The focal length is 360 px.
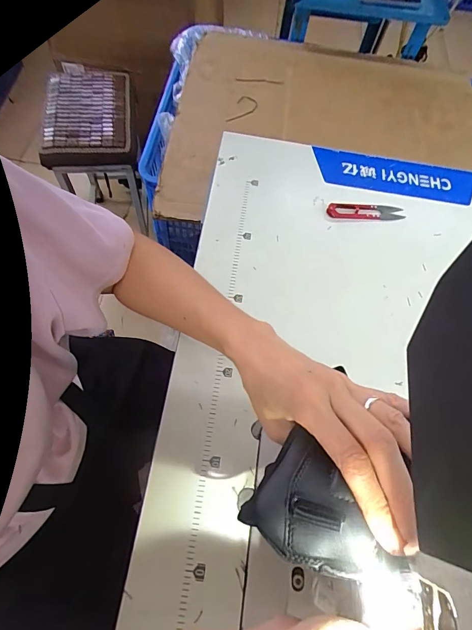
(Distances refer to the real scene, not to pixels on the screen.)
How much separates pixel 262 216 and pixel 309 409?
0.370 meters

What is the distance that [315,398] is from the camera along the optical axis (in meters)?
0.236

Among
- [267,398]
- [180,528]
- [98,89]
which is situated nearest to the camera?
[267,398]

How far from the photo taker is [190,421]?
0.410 m

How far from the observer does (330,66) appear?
880mm

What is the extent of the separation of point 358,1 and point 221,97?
19.48 inches

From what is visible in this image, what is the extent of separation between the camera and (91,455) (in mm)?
563

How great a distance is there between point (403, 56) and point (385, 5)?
13.8cm

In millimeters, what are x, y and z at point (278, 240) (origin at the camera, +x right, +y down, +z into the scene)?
(61, -106, 520)

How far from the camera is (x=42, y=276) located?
25.8cm

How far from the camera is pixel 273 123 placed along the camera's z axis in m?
0.885

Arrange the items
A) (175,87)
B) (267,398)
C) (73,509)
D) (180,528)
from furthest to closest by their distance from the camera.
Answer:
(175,87) → (73,509) → (180,528) → (267,398)

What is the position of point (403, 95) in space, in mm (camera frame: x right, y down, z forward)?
(420, -549, 910)

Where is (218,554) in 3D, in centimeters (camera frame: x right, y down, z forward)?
(-1.8, 23.7, 35.9)

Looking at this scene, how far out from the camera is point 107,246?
334 millimetres

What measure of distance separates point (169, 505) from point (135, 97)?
1035mm

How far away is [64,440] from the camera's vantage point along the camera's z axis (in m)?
0.487

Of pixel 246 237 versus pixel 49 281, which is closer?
pixel 49 281

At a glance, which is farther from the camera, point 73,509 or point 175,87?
point 175,87

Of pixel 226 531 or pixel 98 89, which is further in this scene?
pixel 98 89

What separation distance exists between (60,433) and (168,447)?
18.1 centimetres

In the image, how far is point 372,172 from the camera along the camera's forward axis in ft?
1.942
